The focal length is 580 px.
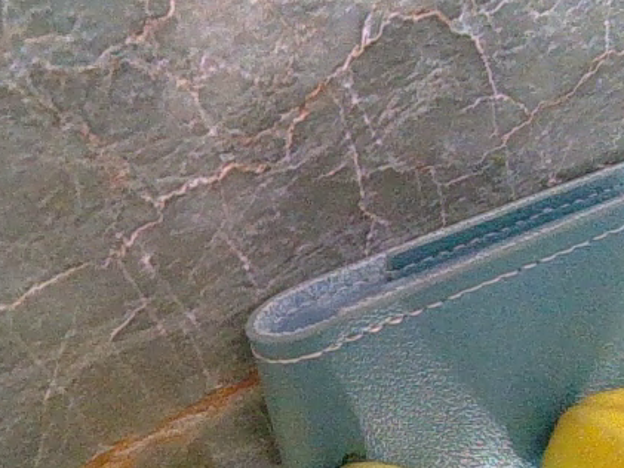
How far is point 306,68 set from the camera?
8.1 centimetres

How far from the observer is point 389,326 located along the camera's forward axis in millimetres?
80

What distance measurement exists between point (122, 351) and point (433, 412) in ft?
0.154

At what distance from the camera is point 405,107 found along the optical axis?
8.9 centimetres

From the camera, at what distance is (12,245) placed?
2.81 inches

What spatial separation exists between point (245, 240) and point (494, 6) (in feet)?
0.167

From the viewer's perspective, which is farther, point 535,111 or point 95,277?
point 535,111

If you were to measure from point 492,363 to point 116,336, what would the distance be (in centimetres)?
5.6

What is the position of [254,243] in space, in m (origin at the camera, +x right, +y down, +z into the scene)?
(-0.008, 0.001, 0.084)

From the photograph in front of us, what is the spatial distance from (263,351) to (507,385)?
4.0 centimetres

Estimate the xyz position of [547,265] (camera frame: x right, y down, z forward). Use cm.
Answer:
(3.5, 0.5, 8.7)

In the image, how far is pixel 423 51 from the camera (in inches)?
3.44

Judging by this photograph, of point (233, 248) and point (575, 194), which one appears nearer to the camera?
point (233, 248)

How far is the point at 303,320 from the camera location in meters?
0.084

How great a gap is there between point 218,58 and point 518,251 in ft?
0.162

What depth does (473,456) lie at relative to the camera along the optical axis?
95 millimetres

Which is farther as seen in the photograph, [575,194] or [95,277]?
[575,194]

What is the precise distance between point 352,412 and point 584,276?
4.2cm

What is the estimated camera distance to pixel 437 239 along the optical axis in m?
0.094

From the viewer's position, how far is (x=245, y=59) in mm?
77

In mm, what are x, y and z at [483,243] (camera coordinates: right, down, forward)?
(28, 2, 97)
